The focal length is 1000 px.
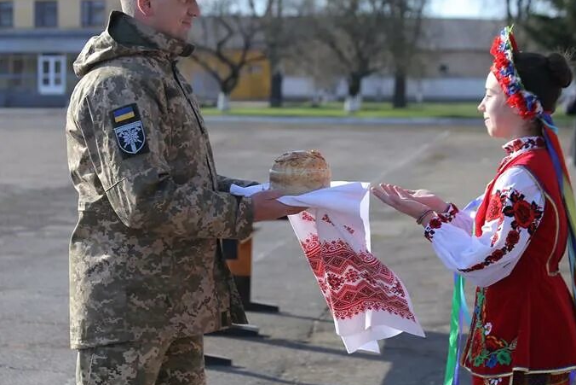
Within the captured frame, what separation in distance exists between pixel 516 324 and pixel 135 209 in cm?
144

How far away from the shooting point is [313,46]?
56.5 m

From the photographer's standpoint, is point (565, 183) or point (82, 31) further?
point (82, 31)

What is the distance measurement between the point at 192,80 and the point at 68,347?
66520 millimetres

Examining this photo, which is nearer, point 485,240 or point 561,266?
point 485,240

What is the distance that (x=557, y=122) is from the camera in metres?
43.7

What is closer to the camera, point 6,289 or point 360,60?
point 6,289

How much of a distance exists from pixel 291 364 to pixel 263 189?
3.29m

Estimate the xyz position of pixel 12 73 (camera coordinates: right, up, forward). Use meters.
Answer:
(-17.92, 7.70, 64.41)

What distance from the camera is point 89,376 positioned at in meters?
3.37

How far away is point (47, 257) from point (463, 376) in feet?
17.9

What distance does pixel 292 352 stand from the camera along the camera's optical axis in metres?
7.04

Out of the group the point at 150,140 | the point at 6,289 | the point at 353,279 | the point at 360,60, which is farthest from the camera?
the point at 360,60

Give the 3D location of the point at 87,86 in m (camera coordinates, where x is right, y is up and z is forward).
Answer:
(-0.67, 0.35, 3.30)

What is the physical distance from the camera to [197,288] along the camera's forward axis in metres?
3.52

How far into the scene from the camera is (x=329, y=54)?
57.1 meters

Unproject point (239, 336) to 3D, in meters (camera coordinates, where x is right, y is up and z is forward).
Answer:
(-0.36, -1.06, 7.41)

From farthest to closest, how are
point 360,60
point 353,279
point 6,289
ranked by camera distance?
point 360,60, point 6,289, point 353,279

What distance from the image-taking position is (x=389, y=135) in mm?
33526

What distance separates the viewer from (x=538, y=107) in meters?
3.66

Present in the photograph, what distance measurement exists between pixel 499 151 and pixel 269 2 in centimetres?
3088

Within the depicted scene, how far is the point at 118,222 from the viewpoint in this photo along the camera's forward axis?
11.0 feet

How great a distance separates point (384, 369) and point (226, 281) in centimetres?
312
